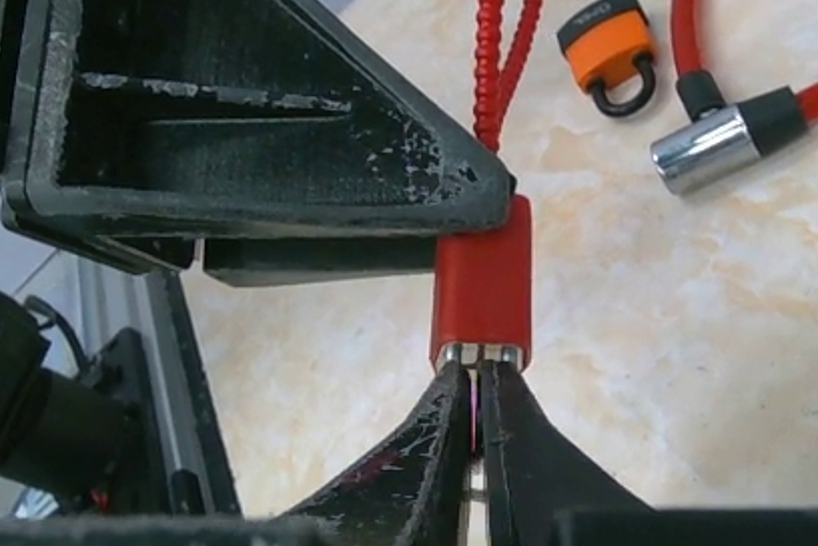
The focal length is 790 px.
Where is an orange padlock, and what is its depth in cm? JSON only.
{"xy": [606, 41], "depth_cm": 39.0}
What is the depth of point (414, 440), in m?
0.102
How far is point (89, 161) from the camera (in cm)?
14.0
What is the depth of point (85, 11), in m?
0.140
